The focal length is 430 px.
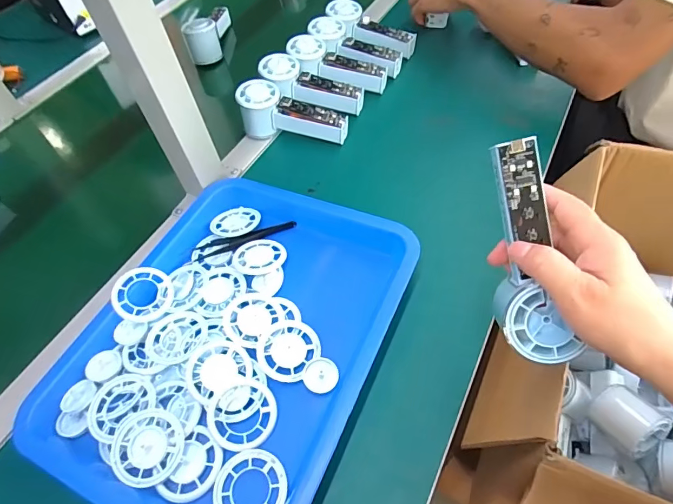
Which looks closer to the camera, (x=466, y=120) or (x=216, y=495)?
(x=216, y=495)

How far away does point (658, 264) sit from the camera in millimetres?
576

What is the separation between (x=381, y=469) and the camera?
0.341 m

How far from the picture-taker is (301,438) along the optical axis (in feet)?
1.171

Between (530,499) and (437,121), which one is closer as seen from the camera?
(530,499)

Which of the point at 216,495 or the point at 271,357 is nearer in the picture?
the point at 216,495

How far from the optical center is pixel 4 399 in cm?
41.8

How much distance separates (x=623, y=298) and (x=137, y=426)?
37.3cm

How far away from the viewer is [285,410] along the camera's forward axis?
370 millimetres

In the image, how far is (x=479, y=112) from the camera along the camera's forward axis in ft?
1.964

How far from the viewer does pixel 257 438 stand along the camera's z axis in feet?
1.172

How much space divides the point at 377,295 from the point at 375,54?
40.5 centimetres

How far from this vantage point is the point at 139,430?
1.180 ft

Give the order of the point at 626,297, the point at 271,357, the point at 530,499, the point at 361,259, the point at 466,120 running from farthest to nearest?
the point at 466,120 > the point at 361,259 > the point at 271,357 > the point at 530,499 > the point at 626,297

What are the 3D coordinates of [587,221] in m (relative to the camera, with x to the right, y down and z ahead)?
(0.159, -0.019, 0.270)

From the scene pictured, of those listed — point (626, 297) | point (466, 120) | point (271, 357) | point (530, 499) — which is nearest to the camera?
point (626, 297)

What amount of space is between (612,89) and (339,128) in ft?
1.075

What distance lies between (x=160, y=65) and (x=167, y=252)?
0.188m

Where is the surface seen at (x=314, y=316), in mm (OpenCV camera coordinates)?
(-22, 63, 421)

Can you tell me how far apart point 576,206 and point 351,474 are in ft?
0.859

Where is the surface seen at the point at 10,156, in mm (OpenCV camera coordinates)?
(-564, -165, 737)

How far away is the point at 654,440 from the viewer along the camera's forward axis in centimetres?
43.8

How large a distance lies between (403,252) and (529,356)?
0.546ft
